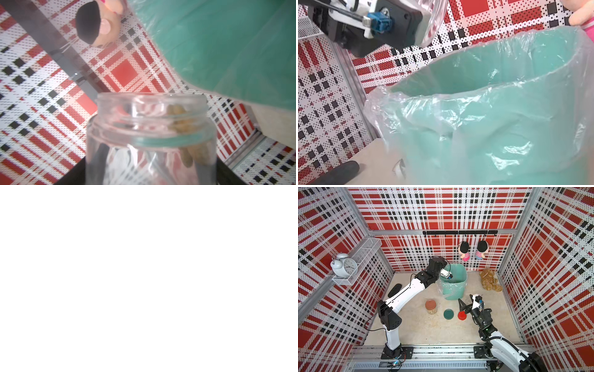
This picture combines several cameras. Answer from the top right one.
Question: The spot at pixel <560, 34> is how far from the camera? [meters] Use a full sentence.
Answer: The camera is separated from the spot at pixel <560, 34> by 0.307 meters.

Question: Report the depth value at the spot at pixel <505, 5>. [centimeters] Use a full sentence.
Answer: From where the picture was taken, the spot at pixel <505, 5> is about 57.3 centimeters away.

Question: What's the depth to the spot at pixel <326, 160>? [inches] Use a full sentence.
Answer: The spot at pixel <326, 160> is at a depth of 32.4 inches.

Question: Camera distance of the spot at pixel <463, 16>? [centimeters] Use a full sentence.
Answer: Measured from the camera, the spot at pixel <463, 16> is 63.5 centimeters away.

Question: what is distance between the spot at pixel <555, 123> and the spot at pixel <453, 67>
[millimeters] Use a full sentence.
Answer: Measured in 3D, the distance from the spot at pixel <555, 123> to the spot at pixel <453, 67> is 243 millimeters.

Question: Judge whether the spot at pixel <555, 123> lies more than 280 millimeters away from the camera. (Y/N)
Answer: N.

